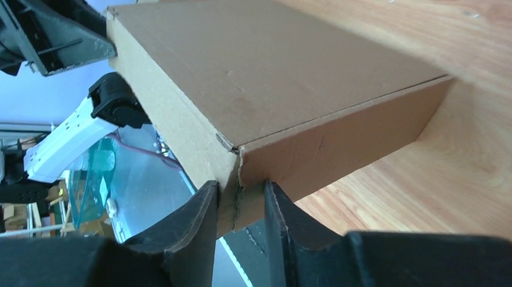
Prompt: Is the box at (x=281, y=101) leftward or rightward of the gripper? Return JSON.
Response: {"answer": "right"}

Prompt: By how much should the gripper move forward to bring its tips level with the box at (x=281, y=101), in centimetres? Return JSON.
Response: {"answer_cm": 3.6}

